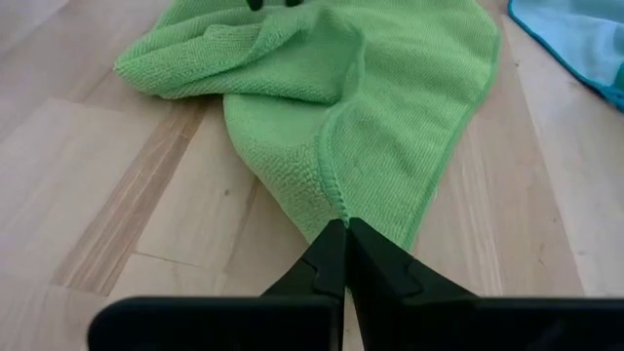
Who is nearer to the camera, point [293, 175] or point [336, 57]?
Answer: point [293, 175]
Between point [303, 22] and point [81, 177], what's closest to the camera?
Answer: point [81, 177]
How far into the scene is point [378, 261], counting from the camera in m?
Answer: 0.073 m
Compute the depth of point [153, 151] in camera coordinates. Measure in m.
Answer: 0.182 m
